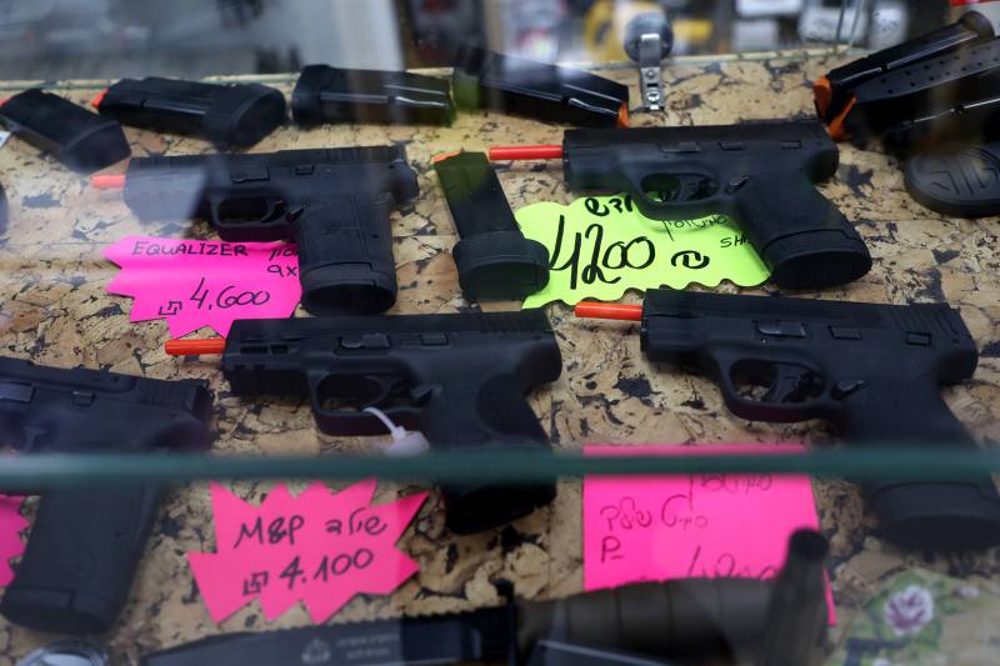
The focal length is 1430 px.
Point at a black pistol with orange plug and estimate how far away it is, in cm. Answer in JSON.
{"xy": [410, 384], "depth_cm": 74.8}
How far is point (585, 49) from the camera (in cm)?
101.8
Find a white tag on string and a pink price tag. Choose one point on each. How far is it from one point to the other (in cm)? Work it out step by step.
White tag on string: pixel (399, 437), depth: about 73.7 cm
Pink price tag: pixel (691, 520), depth: about 67.4 cm
Gap in the image plane: about 14.7 cm
Depth gap = 73.7 - 67.4 = 6.3 cm
Straight-line distance = sqrt(gap in the image plane^2 + depth gap^2) = sqrt(14.7^2 + 6.3^2) = 16.0 cm
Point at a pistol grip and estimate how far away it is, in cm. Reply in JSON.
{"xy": [486, 431], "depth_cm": 69.0}
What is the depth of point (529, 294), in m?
0.836
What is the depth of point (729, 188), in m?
0.869
